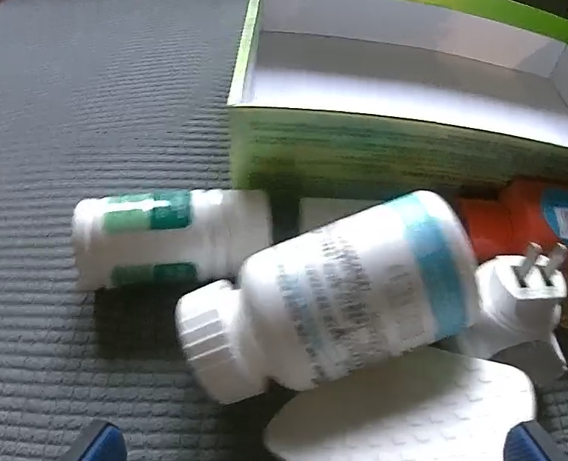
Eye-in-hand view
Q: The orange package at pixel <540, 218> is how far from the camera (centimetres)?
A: 18.3 centimetres
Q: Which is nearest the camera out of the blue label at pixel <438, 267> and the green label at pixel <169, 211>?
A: the blue label
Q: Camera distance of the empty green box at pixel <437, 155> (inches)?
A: 7.7 inches
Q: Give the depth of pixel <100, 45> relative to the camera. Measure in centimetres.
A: 34.1 centimetres
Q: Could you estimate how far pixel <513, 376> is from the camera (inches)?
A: 5.1 inches
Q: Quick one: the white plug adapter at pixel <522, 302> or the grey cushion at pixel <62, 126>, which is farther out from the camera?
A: the grey cushion
